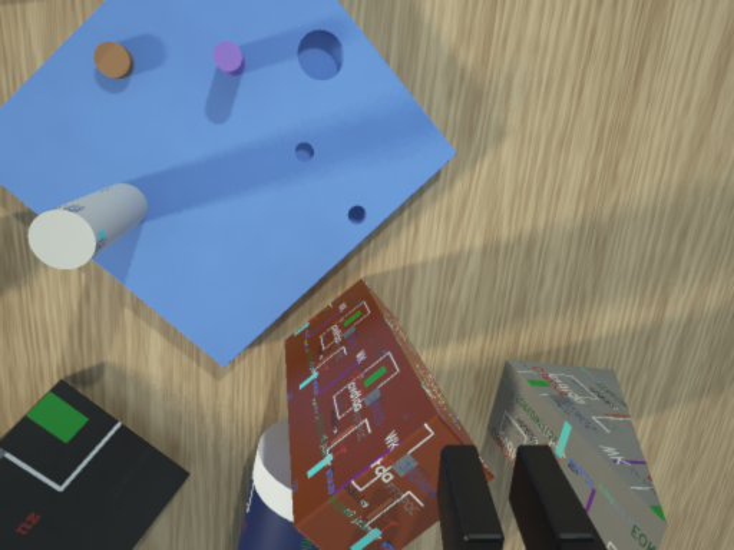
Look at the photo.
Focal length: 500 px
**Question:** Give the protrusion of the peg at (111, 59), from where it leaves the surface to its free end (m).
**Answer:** Around 0.006 m.

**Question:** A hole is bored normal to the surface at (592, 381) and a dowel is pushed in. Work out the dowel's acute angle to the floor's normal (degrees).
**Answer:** Around 90°.

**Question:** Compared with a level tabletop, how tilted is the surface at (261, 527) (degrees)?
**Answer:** Around 53°.

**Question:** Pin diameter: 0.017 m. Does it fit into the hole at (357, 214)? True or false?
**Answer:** False.

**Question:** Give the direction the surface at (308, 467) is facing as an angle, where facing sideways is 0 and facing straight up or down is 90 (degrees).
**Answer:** Around 0°.

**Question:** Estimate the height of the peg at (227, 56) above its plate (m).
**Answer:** Around 0.022 m.

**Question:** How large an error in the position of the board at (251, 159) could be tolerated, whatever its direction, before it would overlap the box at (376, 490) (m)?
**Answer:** Around 0.016 m.

